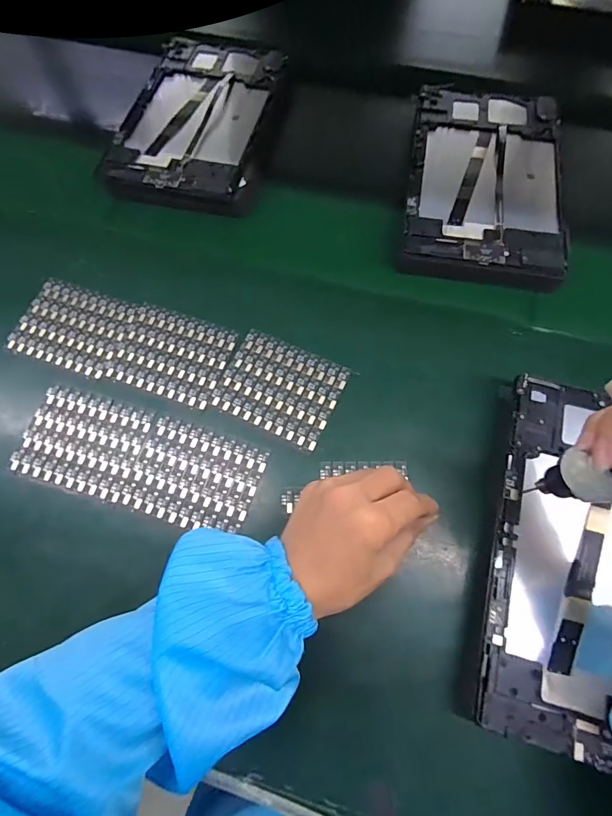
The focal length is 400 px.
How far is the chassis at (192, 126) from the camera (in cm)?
44.8
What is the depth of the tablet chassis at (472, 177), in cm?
41.1
